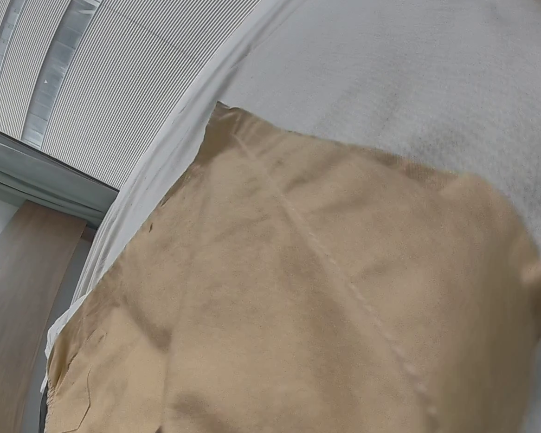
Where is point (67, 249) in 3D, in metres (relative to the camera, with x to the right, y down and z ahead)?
(-1.005, 0.139, 0.928)

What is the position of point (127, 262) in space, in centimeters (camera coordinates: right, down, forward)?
(-15.5, 4.8, 23.0)

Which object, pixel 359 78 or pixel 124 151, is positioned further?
pixel 124 151

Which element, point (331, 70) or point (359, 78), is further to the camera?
point (331, 70)

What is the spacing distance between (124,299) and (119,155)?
112.7cm

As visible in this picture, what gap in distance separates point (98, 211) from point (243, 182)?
1305 millimetres

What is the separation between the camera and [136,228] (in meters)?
0.33

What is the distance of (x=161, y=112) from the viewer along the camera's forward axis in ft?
3.33

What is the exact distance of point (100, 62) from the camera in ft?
2.64

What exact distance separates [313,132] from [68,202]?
1.39 metres

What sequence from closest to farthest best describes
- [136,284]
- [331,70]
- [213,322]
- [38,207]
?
1. [213,322]
2. [331,70]
3. [136,284]
4. [38,207]

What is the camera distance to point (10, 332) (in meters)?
0.50

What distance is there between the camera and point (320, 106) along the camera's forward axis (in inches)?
5.05

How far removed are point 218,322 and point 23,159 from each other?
1.38 metres

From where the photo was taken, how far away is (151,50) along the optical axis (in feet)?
2.79

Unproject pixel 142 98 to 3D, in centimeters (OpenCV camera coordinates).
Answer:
(-55.4, -55.8, 95.3)

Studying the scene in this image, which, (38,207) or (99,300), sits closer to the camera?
(99,300)

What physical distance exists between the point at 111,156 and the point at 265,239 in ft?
4.18

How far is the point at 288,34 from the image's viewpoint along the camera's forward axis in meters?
0.23

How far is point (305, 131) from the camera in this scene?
0.13m

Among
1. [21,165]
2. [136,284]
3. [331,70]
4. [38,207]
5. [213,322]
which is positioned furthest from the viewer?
[38,207]

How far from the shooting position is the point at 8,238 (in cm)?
71.5

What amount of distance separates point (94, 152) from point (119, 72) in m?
0.43
